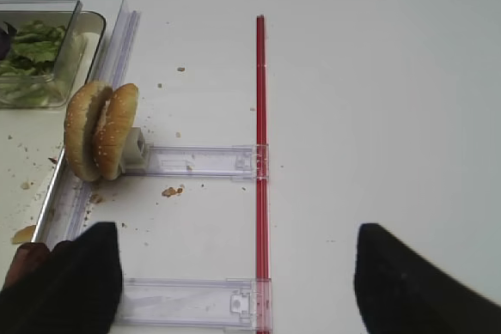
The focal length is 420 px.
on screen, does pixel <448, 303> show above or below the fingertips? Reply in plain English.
Pixel <448, 303> appears below the fingertips in the picture.
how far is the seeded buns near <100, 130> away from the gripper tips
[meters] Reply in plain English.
0.254 meters, roughly.
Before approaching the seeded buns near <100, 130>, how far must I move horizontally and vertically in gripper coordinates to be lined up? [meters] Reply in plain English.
The gripper should go 0.111 meters left and 0.045 meters down.
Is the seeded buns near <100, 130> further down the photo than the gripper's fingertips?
No.
